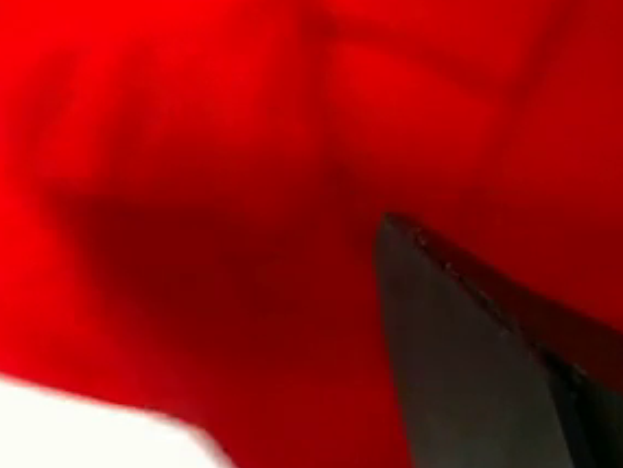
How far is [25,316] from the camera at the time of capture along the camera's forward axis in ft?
0.739

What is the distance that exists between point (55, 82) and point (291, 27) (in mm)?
59

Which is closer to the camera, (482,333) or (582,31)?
(482,333)

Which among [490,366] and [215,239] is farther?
[215,239]

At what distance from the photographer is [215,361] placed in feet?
0.700

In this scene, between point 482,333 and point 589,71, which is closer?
point 482,333

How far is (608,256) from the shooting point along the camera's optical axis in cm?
17.4

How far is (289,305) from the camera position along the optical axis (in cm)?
20.1

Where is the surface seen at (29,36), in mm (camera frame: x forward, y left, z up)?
(188, 65, 45)

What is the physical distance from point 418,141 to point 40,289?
10.8 centimetres

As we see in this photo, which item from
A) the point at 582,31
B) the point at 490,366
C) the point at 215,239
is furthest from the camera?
the point at 215,239

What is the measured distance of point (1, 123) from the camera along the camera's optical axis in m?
0.201

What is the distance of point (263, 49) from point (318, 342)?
0.069m

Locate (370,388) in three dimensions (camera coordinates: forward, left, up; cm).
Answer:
(20.3, -1.3, -3.4)

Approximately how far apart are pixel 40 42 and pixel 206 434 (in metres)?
0.107

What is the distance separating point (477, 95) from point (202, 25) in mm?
57

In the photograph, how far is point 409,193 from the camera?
0.591ft

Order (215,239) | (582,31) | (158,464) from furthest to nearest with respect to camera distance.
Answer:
1. (158,464)
2. (215,239)
3. (582,31)

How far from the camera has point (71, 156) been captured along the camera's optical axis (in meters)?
0.199

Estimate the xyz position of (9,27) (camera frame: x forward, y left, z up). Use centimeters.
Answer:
(18.8, 7.0, 4.8)

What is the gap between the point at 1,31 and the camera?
7.46 inches

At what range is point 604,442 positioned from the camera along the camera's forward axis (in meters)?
0.079

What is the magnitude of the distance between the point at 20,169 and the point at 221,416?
0.080 m
